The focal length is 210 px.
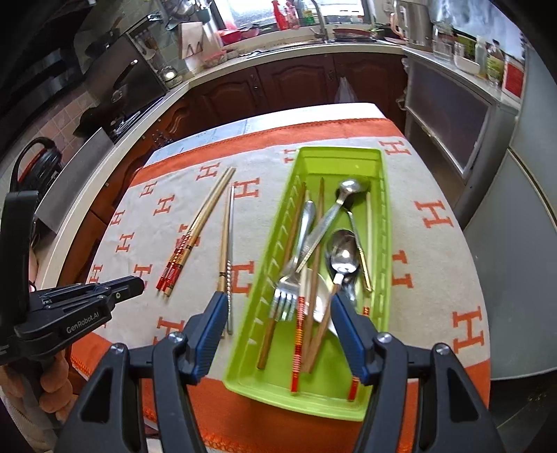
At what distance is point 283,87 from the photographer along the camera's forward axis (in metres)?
0.838

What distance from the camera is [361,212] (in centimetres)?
24.9

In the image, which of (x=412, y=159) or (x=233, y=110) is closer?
(x=412, y=159)

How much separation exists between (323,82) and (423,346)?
1077mm

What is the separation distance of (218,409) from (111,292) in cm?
15.6

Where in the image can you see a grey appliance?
(505, 209)

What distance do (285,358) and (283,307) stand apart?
51mm

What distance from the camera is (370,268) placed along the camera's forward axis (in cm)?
20.6

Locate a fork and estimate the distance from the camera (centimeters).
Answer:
(289, 289), 19.8 centimeters

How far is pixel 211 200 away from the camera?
12.84 inches

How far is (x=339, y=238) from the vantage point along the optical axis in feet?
0.739

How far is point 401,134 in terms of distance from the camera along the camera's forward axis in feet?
1.079

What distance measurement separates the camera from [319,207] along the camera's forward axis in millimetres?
265

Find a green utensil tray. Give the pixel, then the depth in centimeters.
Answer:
[338,152], 26.8 centimeters

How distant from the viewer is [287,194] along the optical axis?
0.241 meters

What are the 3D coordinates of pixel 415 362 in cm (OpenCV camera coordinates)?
(5.5, 5.0, 6.3)

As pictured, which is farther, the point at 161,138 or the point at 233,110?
the point at 233,110

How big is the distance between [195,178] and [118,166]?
1.156 ft

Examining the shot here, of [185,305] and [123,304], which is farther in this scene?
[123,304]

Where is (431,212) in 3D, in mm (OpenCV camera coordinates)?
(200, -37, 226)
